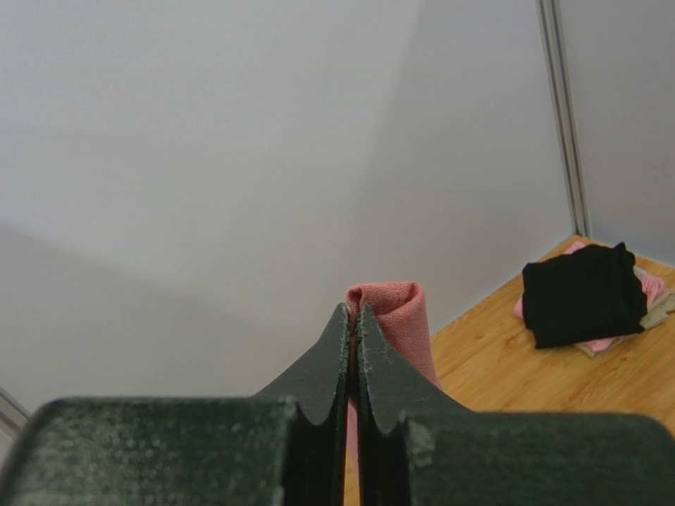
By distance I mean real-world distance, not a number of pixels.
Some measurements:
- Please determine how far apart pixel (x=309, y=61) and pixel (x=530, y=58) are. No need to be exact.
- About 49 centimetres, straight-line.
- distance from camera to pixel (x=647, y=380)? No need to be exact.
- About 75 centimetres from the camera.
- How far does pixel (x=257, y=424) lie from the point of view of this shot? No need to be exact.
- The depth is 3 centimetres.
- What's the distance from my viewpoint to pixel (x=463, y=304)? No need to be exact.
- It's about 107 centimetres away.
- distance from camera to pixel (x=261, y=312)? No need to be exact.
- The camera is 86 centimetres from pixel (x=261, y=312).
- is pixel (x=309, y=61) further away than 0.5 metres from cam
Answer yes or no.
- yes
